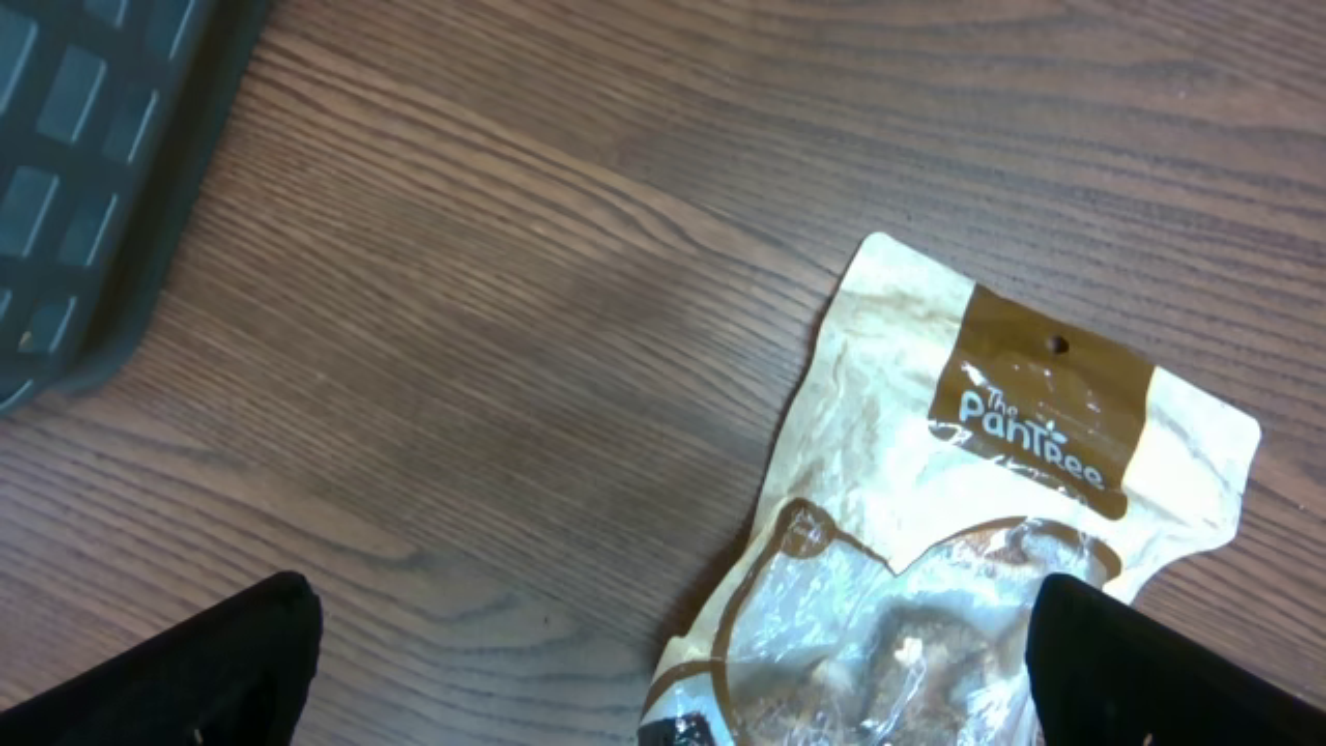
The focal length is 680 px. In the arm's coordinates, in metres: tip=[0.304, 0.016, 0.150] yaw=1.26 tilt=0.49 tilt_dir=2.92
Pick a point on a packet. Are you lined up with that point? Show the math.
Packet: pixel (1001, 456)
Going straight down, the gripper lands at: (681, 479)
Offset right in the image ~ 0.105 m
Offset up in the image ~ 0.012 m
Image right, in the arm's axes = (cos(yaw), sin(yaw)) = (cos(1.26), sin(1.26)) = (0.306, 0.952)
Image up, in the arm's axes = (-sin(yaw), cos(yaw)) = (-0.952, 0.306)
Move = offset right * image right + offset up * image up = 0.105 * (0.306, 0.952) + 0.012 * (-0.952, 0.306) = (0.021, 0.104) m
New position = tip + move = (0.304, 0.016) + (0.021, 0.104) = (0.325, 0.120) m
Distance to move = sqrt(0.021**2 + 0.104**2) = 0.106 m
Lined up (within 0.02 m)? 0.106 >= 0.02, so no
